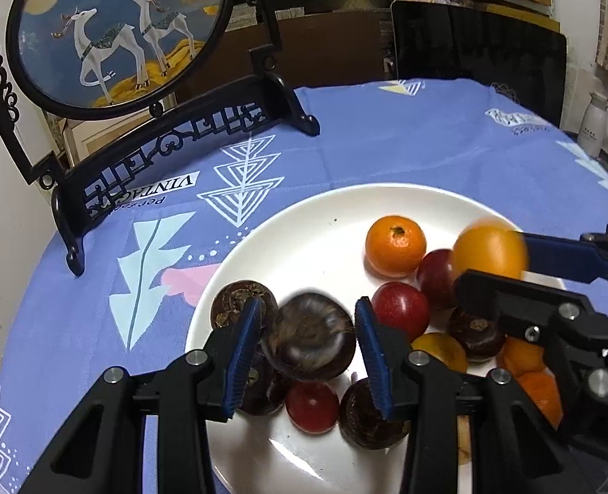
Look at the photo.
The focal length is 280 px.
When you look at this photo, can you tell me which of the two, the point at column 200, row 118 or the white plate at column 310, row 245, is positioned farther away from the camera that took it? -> point at column 200, row 118
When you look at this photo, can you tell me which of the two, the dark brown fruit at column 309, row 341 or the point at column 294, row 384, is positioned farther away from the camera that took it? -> point at column 294, row 384
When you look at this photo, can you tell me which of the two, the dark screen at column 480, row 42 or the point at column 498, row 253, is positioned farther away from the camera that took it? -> dark screen at column 480, row 42
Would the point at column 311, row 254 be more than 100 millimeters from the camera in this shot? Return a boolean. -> true
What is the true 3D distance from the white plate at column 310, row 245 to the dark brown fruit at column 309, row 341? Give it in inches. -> 4.7
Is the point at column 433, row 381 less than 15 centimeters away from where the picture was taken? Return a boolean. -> true
